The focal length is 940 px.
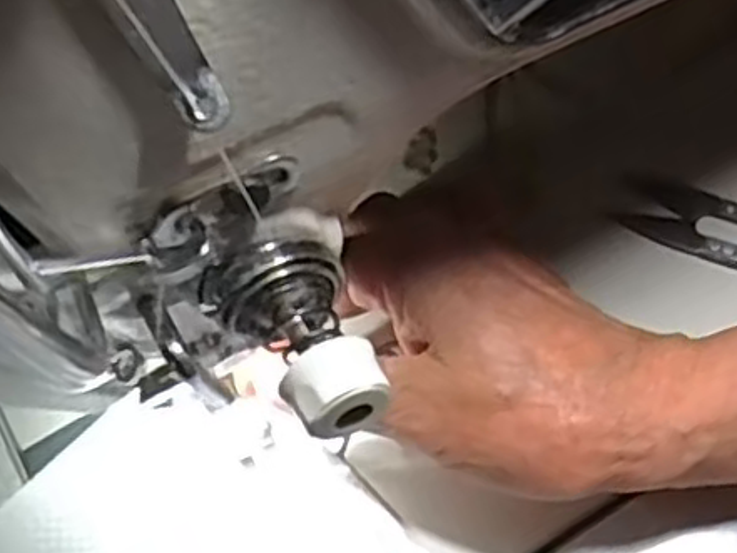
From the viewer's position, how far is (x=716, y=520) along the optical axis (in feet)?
0.840

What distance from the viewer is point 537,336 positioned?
23.0 centimetres

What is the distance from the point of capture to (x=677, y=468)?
0.223 meters

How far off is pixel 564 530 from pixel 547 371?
6.5 cm

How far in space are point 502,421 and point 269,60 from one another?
0.110m

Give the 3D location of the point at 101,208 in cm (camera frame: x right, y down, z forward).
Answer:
(-3.9, -1.0, 16.0)

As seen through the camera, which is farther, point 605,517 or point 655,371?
point 605,517

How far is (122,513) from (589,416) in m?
0.146

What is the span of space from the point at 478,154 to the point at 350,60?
18.4 centimetres

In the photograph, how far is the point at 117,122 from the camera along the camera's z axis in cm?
14.8

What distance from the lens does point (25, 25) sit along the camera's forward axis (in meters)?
0.131

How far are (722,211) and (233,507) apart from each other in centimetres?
18.1

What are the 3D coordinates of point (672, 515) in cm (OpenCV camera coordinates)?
(8.9, 7.0, 26.1)

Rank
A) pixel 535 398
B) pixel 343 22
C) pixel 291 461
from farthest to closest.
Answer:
1. pixel 291 461
2. pixel 535 398
3. pixel 343 22

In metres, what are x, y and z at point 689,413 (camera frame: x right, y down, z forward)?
(0.078, 0.033, 0.219)

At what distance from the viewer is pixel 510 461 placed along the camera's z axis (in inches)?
8.87

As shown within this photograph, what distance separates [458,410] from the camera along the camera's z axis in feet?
0.754

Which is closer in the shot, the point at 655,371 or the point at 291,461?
the point at 655,371

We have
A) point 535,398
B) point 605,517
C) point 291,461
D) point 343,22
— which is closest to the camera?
point 343,22

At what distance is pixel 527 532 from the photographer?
26.5cm

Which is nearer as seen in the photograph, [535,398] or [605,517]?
[535,398]

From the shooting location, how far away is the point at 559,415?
0.219m
